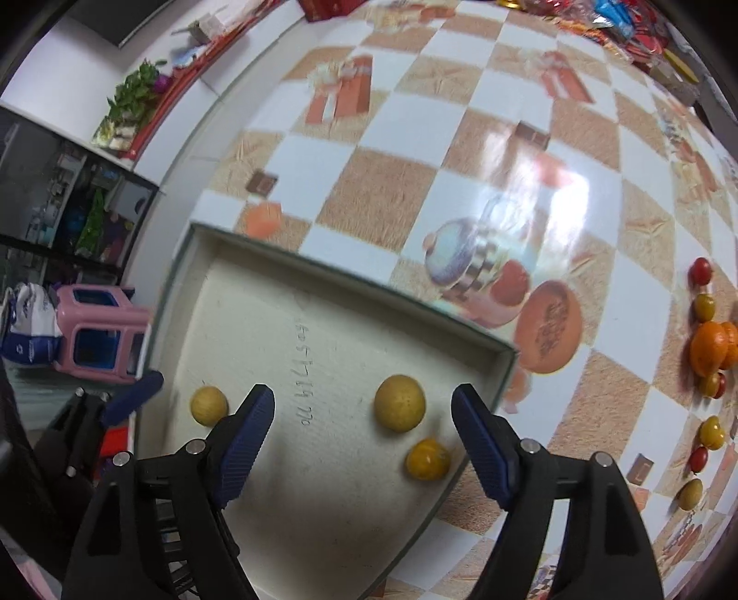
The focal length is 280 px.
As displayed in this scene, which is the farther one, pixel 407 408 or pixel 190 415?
pixel 190 415

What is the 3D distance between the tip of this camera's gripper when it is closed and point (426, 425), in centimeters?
4.2

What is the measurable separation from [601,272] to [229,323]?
0.24m

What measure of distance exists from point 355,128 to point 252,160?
0.285 ft

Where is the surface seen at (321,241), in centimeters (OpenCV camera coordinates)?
(-2.6, -4.7, 17.4)

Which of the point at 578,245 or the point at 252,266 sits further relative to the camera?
the point at 252,266

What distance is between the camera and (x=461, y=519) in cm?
13.1

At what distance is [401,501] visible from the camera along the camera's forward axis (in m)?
0.14

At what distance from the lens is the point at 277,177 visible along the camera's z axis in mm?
188

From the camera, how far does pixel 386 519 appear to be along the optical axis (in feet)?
0.46

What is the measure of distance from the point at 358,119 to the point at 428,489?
9.97 inches

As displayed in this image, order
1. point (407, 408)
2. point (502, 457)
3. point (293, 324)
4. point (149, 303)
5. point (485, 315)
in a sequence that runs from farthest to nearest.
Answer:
1. point (149, 303)
2. point (293, 324)
3. point (485, 315)
4. point (407, 408)
5. point (502, 457)

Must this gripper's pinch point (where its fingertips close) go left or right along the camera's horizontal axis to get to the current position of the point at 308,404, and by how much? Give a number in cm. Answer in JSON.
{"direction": "left", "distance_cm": 3.3}

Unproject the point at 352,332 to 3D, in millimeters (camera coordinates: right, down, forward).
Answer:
(-5, 9, 156)

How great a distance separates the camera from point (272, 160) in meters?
0.19

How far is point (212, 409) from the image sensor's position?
15.4 cm

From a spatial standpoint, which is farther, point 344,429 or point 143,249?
point 143,249

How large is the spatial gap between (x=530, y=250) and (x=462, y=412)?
0.10 m

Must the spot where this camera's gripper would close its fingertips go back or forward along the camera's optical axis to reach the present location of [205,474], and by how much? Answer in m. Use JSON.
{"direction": "back", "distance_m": 0.066}

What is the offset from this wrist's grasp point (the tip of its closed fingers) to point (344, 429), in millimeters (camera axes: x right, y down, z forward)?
(-11, 28, 22)

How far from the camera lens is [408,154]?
16.5cm

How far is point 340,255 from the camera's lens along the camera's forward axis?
170 millimetres

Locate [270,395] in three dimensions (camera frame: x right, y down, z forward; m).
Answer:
(-0.038, 0.033, 0.111)

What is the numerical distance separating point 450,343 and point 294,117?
0.699 feet

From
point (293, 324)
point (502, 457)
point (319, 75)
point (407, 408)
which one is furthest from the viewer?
point (319, 75)

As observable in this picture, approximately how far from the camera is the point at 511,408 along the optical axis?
0.437 feet

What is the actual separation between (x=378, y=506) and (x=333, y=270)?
0.14 metres
